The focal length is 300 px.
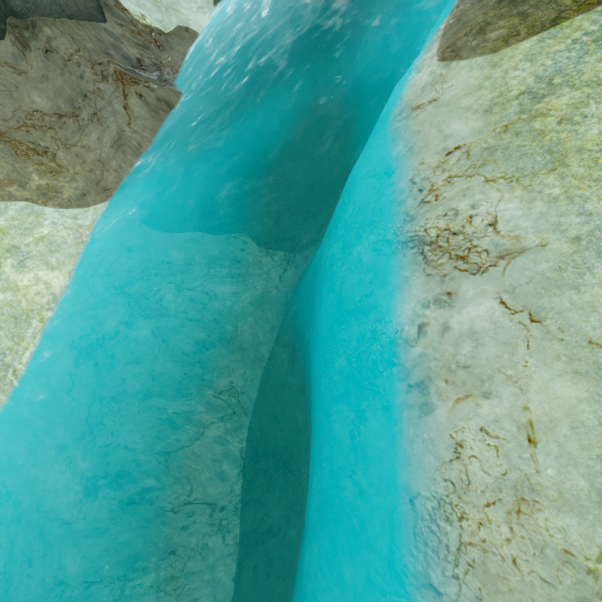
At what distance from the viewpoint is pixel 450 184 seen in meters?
5.14

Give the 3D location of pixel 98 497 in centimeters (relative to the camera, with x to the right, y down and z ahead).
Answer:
(-672, 650, 998)

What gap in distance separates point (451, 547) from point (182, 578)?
10706 mm

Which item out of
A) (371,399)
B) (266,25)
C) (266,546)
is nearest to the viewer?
(371,399)

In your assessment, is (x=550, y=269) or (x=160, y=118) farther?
(x=160, y=118)

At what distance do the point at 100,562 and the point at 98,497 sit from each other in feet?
6.02

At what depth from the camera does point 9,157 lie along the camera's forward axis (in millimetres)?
12945

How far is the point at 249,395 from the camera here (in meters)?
12.2

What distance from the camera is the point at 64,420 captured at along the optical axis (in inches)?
416

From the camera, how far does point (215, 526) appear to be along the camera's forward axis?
10.9 m

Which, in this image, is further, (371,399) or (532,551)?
(371,399)

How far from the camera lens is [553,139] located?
174 inches

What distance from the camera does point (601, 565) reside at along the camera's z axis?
2.73 metres

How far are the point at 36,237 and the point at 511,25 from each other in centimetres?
1647

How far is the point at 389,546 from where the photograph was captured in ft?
13.3

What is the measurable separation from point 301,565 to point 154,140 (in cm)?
1583

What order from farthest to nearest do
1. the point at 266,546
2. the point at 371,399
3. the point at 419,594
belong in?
the point at 266,546, the point at 371,399, the point at 419,594

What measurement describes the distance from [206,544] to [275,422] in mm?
4583

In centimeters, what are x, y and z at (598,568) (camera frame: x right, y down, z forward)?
(270, 243, 273)

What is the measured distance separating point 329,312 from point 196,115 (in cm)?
1282

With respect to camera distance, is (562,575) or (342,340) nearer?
(562,575)

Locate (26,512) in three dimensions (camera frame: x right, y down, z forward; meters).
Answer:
(-9.05, 6.97, 9.94)

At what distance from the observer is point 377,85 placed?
12.2 metres
